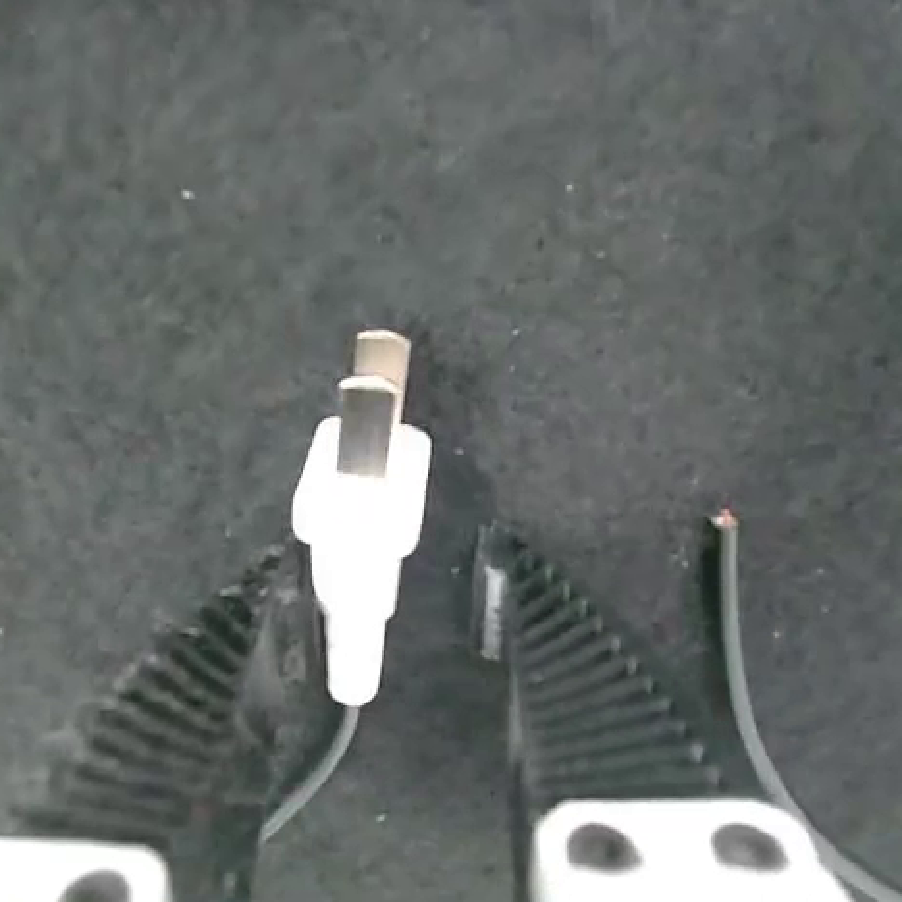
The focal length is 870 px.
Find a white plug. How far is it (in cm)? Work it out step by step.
Location: (359, 500)
Endpoints: (293, 498), (420, 532)
Span in pixels = sqrt((420 - 293)**2 + (532 - 498)**2) = 131 px
Real span ~ 1.6 cm
Distance from the camera = focal length * real span / span in pixels = 870 * 1.6 / 131 = 10.6 cm
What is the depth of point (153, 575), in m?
0.122
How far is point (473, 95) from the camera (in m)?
0.102
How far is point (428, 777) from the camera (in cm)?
14.0
